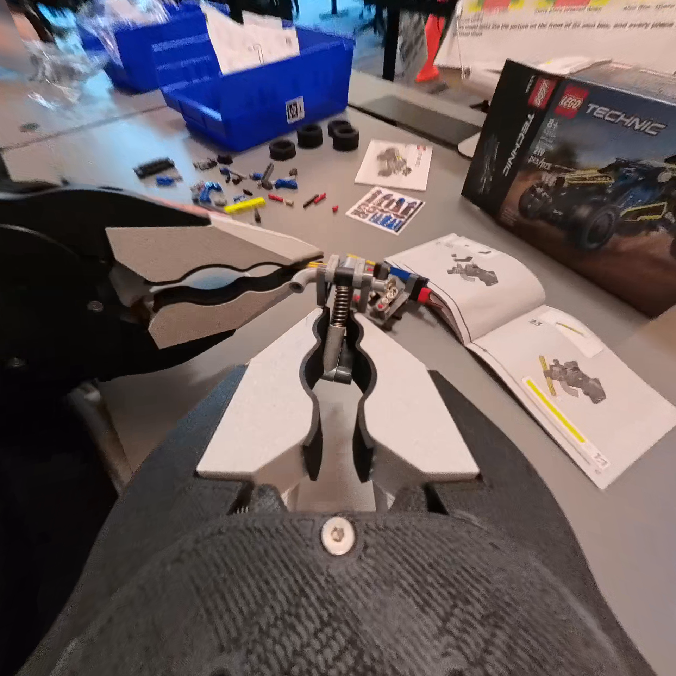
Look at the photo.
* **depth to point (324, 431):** 22.0 cm
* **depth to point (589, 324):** 27.3 cm
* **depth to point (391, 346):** 10.5 cm
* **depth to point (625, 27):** 28.1 cm
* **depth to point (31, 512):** 19.4 cm
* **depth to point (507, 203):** 33.8 cm
